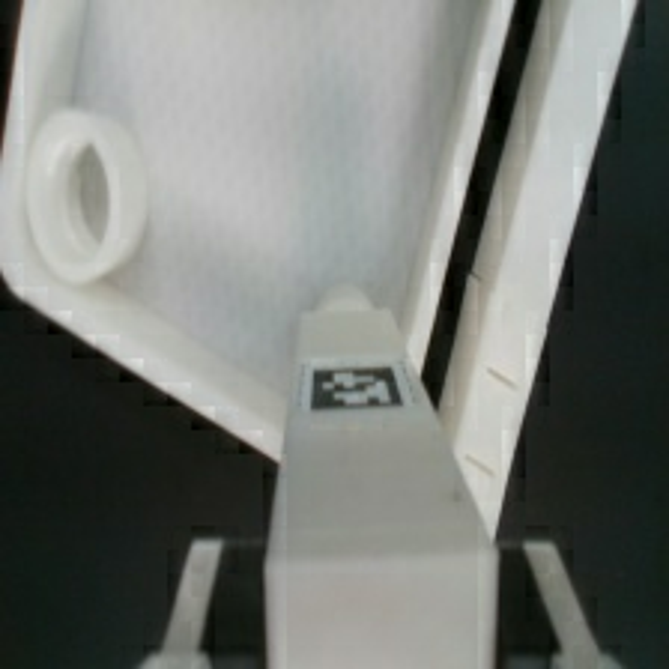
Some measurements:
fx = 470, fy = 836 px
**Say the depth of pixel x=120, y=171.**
It's about 17.2 centimeters away.

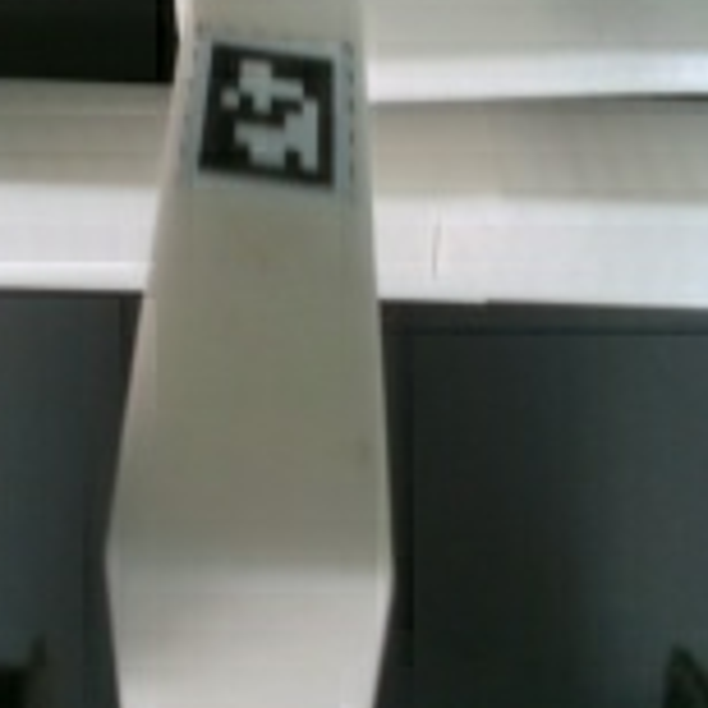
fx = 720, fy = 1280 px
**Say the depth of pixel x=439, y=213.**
It's about 20.0 centimeters away.

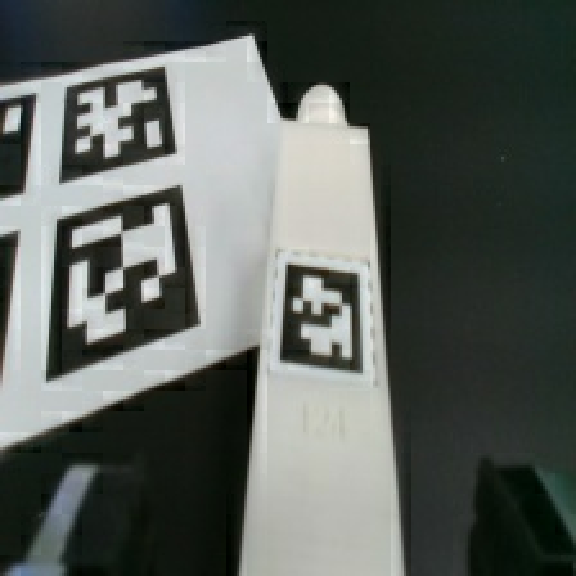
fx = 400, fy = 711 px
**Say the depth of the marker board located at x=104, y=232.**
It's about 15.9 centimeters away.

